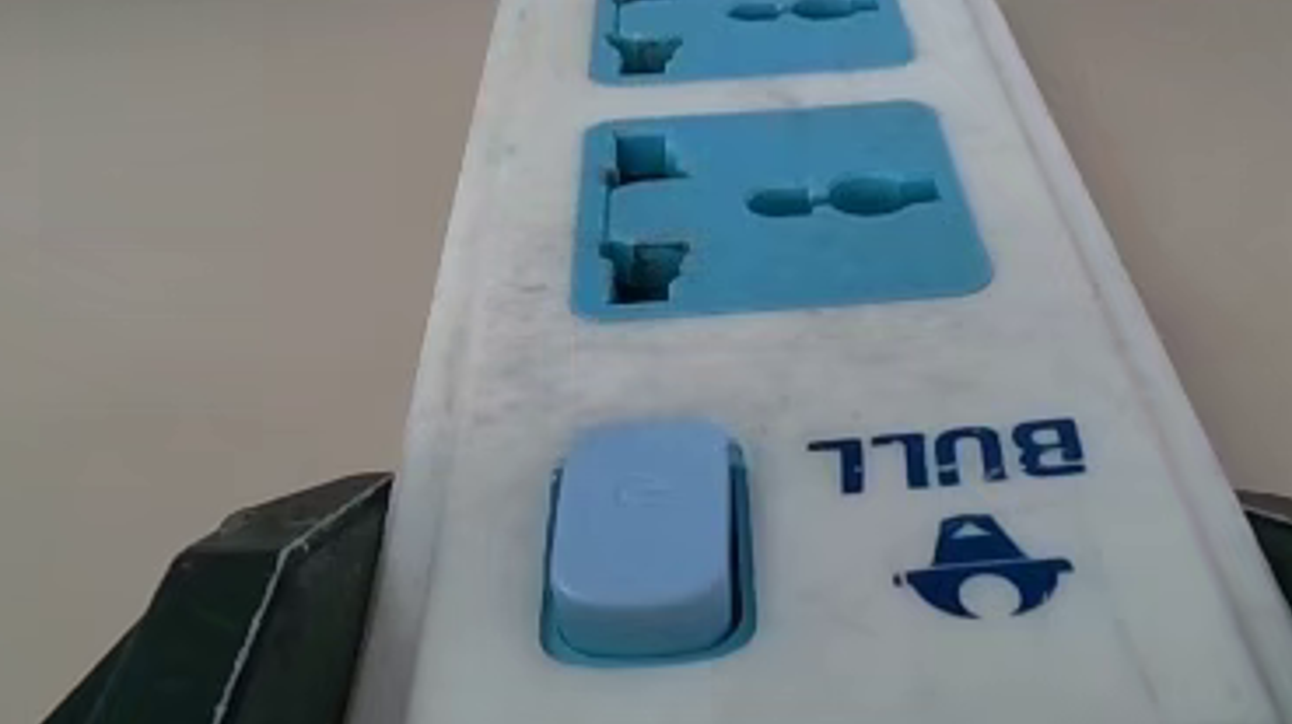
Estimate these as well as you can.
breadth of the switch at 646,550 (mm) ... 11
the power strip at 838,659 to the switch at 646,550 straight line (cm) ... 1.3
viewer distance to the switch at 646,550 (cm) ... 8.0
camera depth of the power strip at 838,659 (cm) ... 7.7
